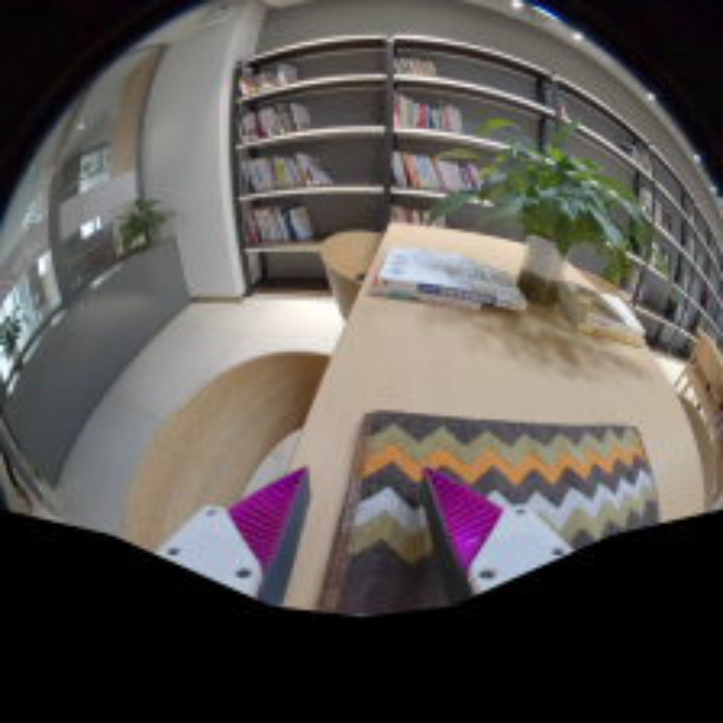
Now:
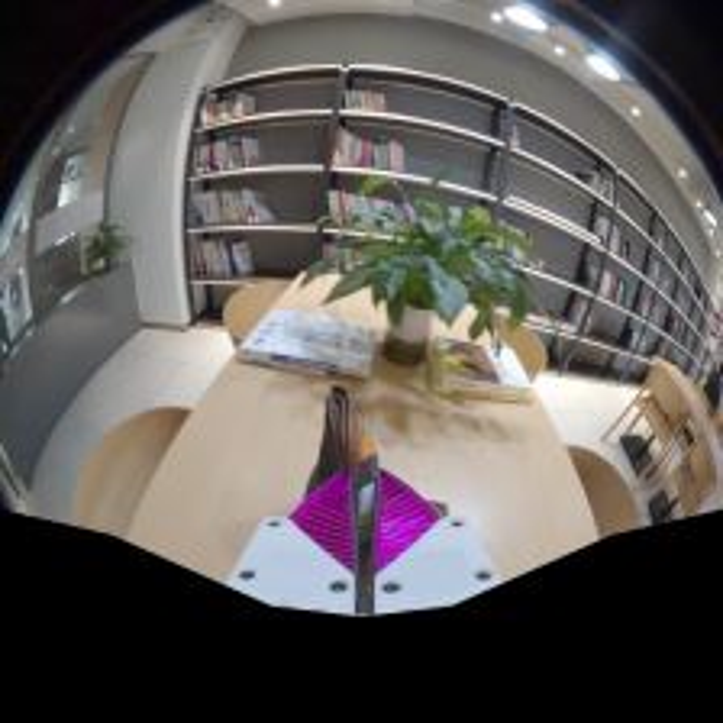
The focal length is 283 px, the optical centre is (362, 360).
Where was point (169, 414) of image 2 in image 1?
[283, 362]
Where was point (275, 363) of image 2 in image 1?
[422, 294]
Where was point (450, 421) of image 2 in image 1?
[601, 356]
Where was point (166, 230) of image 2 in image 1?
[214, 199]
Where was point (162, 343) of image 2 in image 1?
[216, 316]
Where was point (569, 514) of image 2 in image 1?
[687, 443]
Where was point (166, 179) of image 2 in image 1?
[209, 148]
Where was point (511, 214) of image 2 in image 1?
hidden
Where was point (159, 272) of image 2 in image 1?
[209, 243]
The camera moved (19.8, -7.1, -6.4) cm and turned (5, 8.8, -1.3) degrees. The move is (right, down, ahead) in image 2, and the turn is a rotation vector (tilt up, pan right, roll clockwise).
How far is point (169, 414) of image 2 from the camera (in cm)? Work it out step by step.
In image 1: (283, 362)
Lens distortion: too large to triangulate
Depth ~ 44.1 cm
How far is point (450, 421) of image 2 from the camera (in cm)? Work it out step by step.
In image 1: (601, 356)
Lens distortion: too large to triangulate
Depth ~ 47.1 cm
